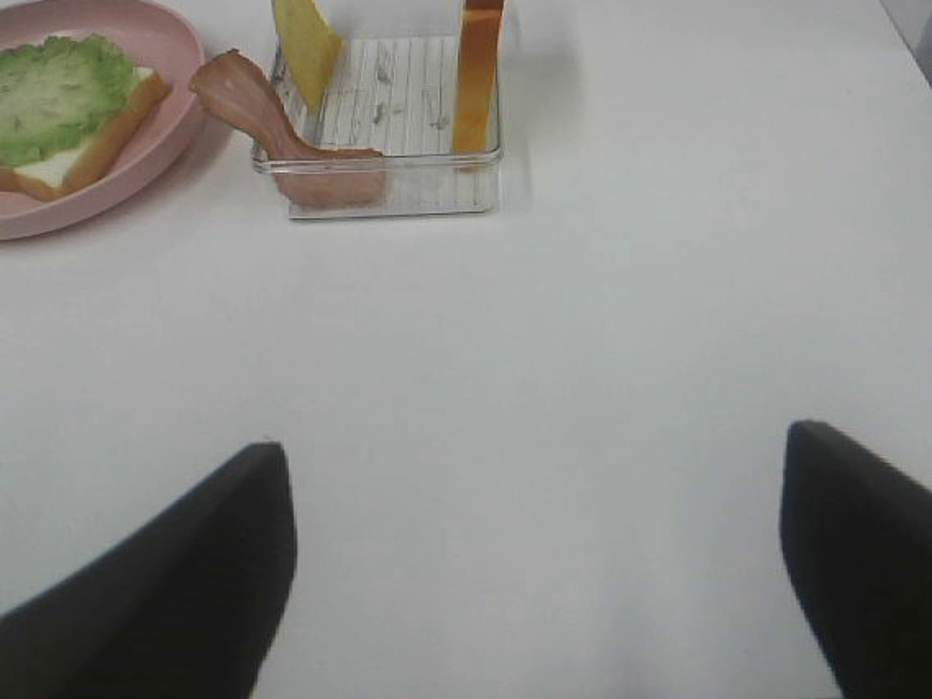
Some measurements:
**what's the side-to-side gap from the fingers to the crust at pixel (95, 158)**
238 mm left

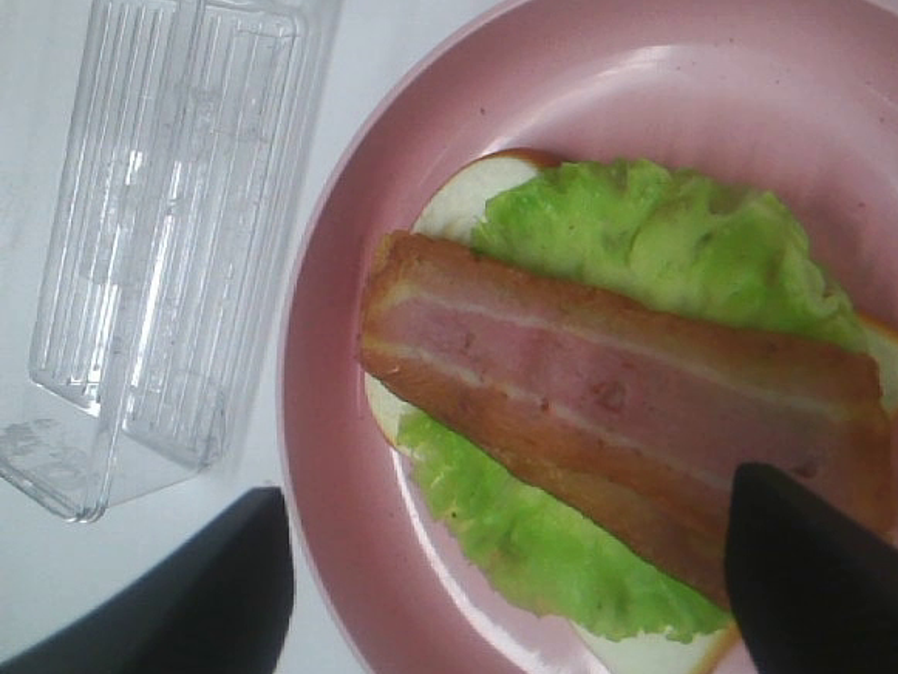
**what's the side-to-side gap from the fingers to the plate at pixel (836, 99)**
77 mm right

